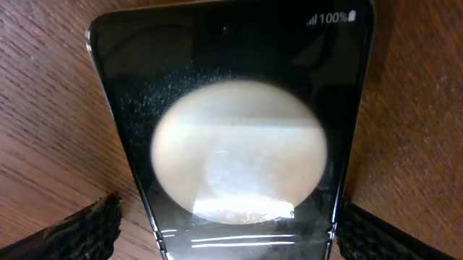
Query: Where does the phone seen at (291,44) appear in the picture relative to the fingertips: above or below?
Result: Above.
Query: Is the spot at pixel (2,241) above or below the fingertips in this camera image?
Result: Below.
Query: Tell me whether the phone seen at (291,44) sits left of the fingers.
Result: No.
